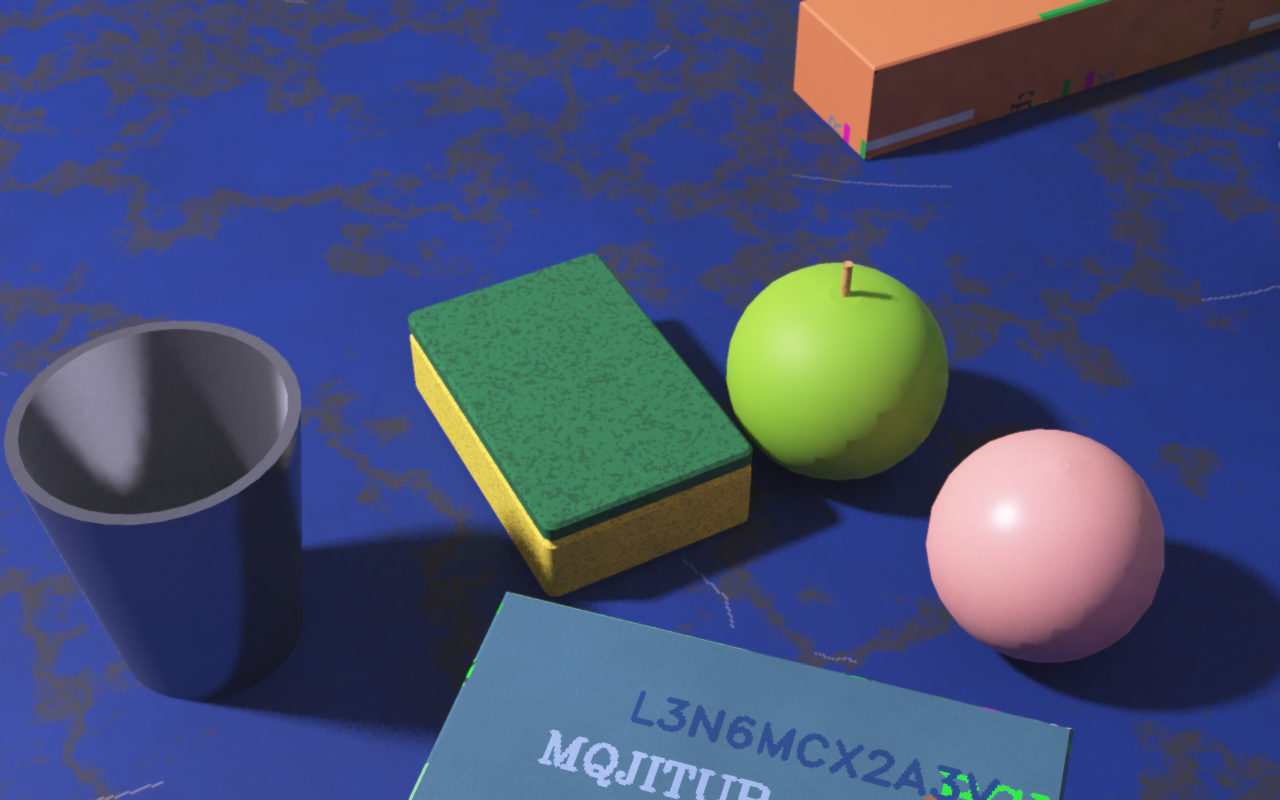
Input: Estimate how far from the lens the cup at x=163, y=449 is.
Output: ~0.428 m
Input: what is distance of the sponge at x=579, y=422 to the camera
Output: ~0.452 m
Input: What's the range from the camera to the ball at x=1045, y=546?
Output: ~0.394 m
Input: how far away is the spot at pixel x=949, y=28 from the camera in this shot
Output: ~0.576 m
Input: The spot at pixel x=156, y=606 closer than 0.3 m to the lens?
Output: no
Input: Depth reading at the spot at pixel x=835, y=372?
Output: ~0.439 m
Input: Give me the depth of the spot at pixel x=177, y=233.
Output: ~0.556 m
Input: I need to know if the spot at pixel x=925, y=78 is closer than 1 m to the camera.
Output: yes
